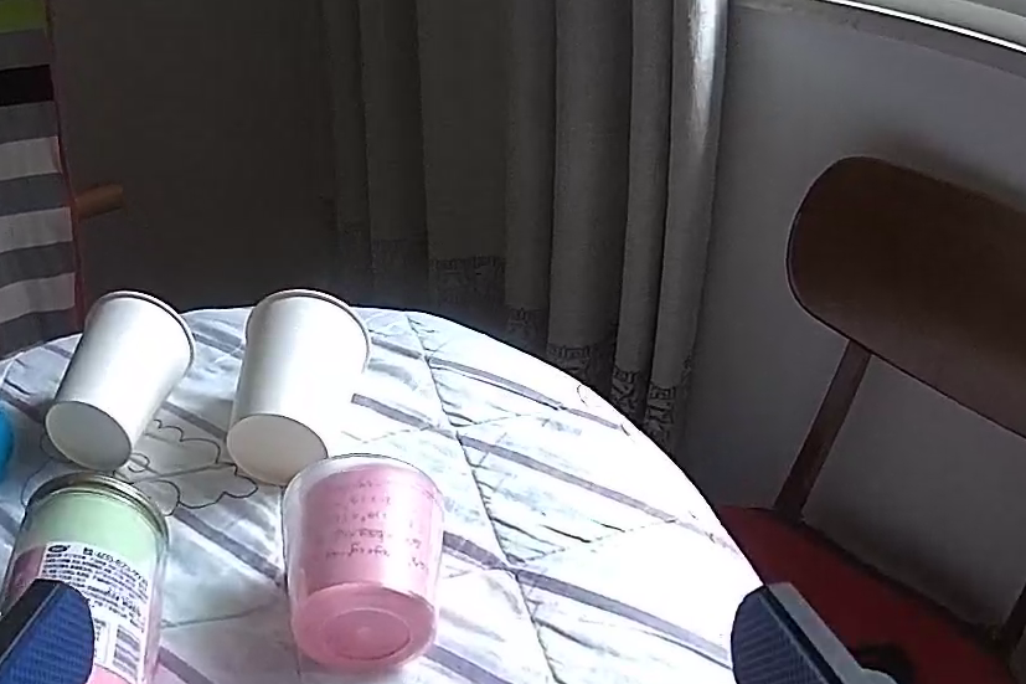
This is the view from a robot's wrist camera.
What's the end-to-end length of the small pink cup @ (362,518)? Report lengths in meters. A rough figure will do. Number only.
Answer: 0.08
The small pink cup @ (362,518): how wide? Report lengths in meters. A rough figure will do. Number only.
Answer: 0.06
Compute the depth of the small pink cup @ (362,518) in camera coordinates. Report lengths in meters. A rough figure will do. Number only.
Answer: 0.28
